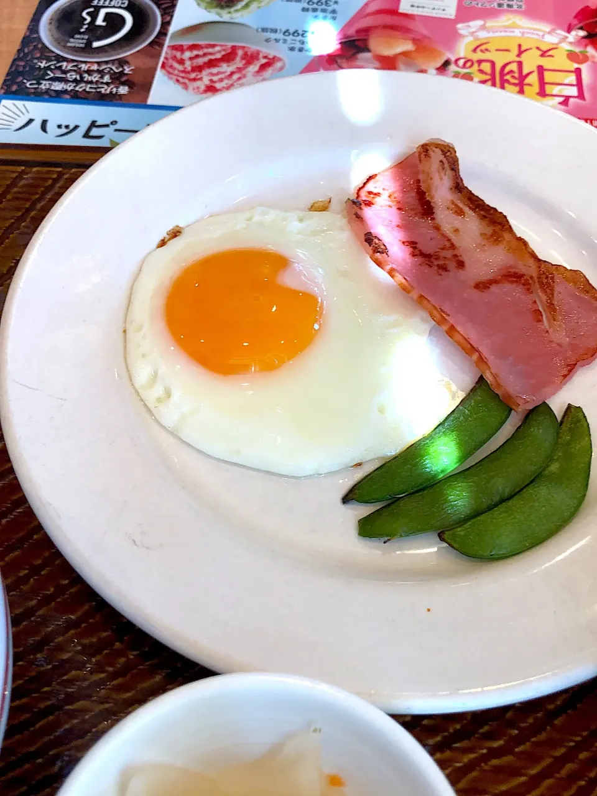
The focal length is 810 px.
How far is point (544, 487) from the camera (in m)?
0.211
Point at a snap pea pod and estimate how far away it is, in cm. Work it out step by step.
Pixel: (471, 485)
Opposite edges: (360, 536), (556, 434)
Size in the image = √((556 − 360)² + (536 − 434)²) = 221 px
Actual size ≈ 5.8 cm
Depth = focal length × actual size ÷ size in the image = 810 × 5.8 ÷ 221 = 21.3 cm
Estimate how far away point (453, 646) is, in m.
0.186
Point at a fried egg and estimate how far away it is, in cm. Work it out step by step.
Pixel: (280, 344)
Opposite edges: (134, 286), (449, 408)
Size in the image = √((449 − 134)² + (408 − 286)²) = 338 px
Actual size ≈ 9.7 cm
Depth = focal length × actual size ÷ size in the image = 810 × 9.7 ÷ 338 = 23.2 cm
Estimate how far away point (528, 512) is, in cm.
20.7
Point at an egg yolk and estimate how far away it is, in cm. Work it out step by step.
Pixel: (240, 312)
Opposite edges: (165, 303), (320, 321)
Size in the image = √((320 − 165)² + (321 − 303)²) = 156 px
Actual size ≈ 4.5 cm
Depth = focal length × actual size ÷ size in the image = 810 × 4.5 ÷ 156 = 23.4 cm
